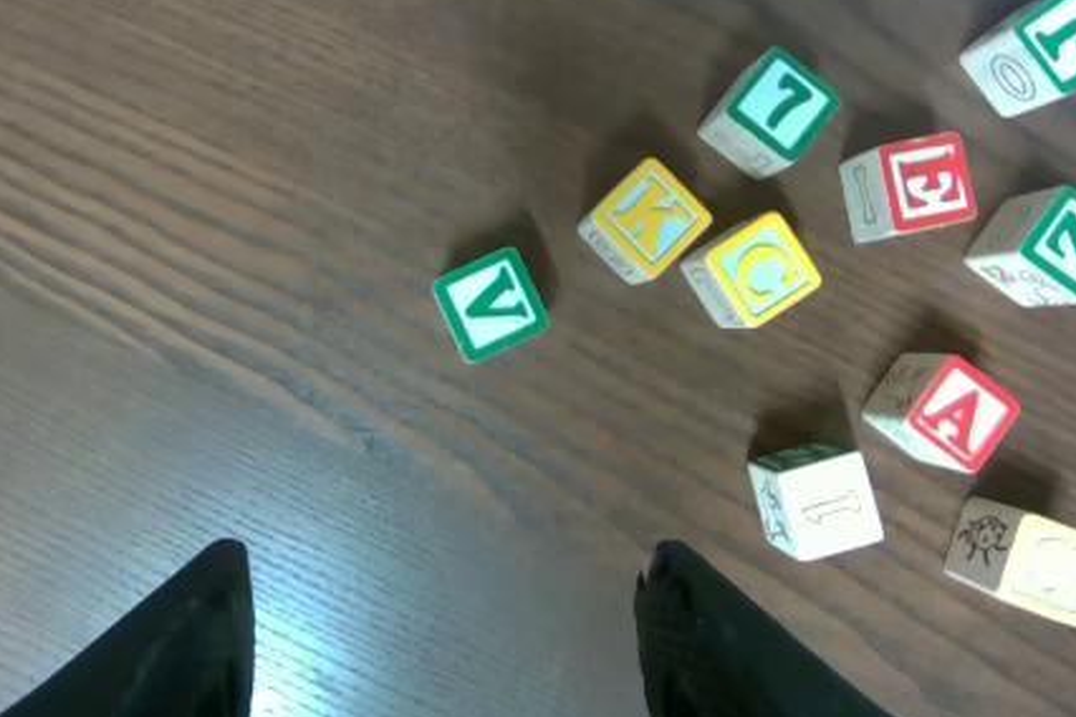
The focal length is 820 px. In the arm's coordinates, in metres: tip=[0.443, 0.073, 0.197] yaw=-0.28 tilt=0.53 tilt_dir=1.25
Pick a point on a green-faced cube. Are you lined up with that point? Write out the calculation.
Green-faced cube: pixel (488, 296)
Going straight down, the gripper lands at: (422, 436)
Offset right in the image ~ 0.021 m
Offset up in the image ~ 0.048 m
Image right, in the arm's axes = (cos(yaw), sin(yaw)) = (cos(-0.28), sin(-0.28)) = (0.961, -0.276)
Image up, in the arm's axes = (-sin(yaw), cos(yaw)) = (0.276, 0.961)
Move = offset right * image right + offset up * image up = 0.021 * (0.961, -0.276) + 0.048 * (0.276, 0.961) = (0.033, 0.040) m
Goal = tip + move = (0.443, 0.073) + (0.033, 0.040) = (0.476, 0.113) m
Length of the move = sqrt(0.033**2 + 0.040**2) = 0.052 m
Lined up (within 0.02 m)? 0.052 >= 0.02, so no
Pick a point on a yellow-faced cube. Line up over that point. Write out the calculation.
Yellow-faced cube: pixel (751, 271)
Going straight down, the gripper lands at: (422, 436)
Offset right in the image ~ 0.107 m
Offset up in the image ~ 0.058 m
Image right, in the arm's axes = (cos(yaw), sin(yaw)) = (cos(-0.28), sin(-0.28)) = (0.961, -0.276)
Image up, in the arm's axes = (-sin(yaw), cos(yaw)) = (0.276, 0.961)
Move = offset right * image right + offset up * image up = 0.107 * (0.961, -0.276) + 0.058 * (0.276, 0.961) = (0.119, 0.026) m
Goal = tip + move = (0.443, 0.073) + (0.119, 0.026) = (0.562, 0.099) m
Length of the move = sqrt(0.119**2 + 0.026**2) = 0.122 m
Already lined up (within 0.02 m)? 0.122 >= 0.02, so no
